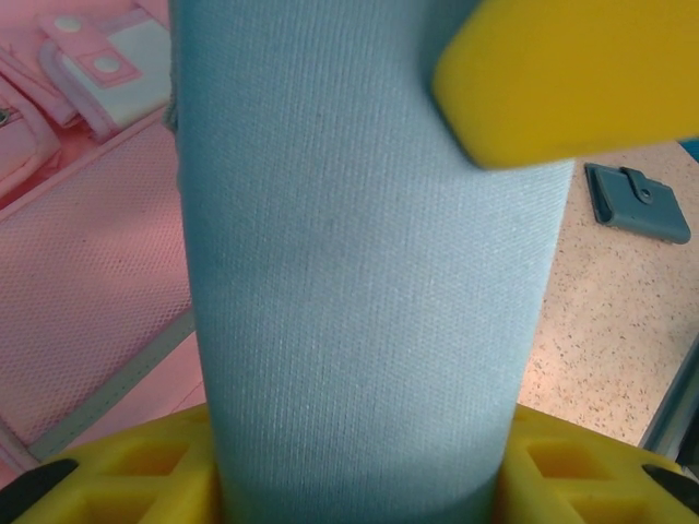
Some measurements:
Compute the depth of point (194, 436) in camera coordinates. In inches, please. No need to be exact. Depth: 3 inches.
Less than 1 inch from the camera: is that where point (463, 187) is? No
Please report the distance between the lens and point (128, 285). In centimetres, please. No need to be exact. Depth: 19 centimetres.
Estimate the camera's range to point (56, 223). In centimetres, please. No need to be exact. Close to 19 centimetres.
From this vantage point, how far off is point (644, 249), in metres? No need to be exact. 0.44 metres or so.
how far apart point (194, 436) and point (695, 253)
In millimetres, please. roughly 563 millimetres
